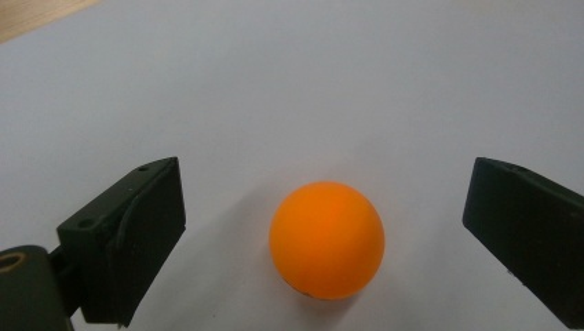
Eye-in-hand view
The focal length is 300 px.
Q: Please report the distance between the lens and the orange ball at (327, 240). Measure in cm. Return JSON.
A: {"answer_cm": 9.0}
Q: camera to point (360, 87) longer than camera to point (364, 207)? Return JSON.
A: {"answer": true}
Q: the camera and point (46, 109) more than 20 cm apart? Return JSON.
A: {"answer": false}
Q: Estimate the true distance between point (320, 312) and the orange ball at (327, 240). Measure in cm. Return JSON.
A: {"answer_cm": 4.1}
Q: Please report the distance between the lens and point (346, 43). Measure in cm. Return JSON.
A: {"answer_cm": 18.2}
